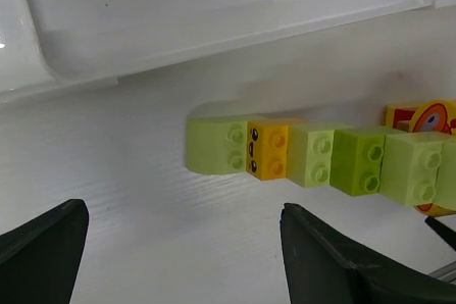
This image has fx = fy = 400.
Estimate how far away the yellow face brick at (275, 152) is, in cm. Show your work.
Physical span ~ 3.3 cm
Opposite edges: (275, 119), (275, 179)
Apparent span = 179 - 119 = 60 px
Depth = focal length * physical span / apparent span = 400 * 3.3 / 60 = 22.0 cm
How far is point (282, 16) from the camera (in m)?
0.241
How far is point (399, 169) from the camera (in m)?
0.191
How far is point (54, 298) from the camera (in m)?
0.118
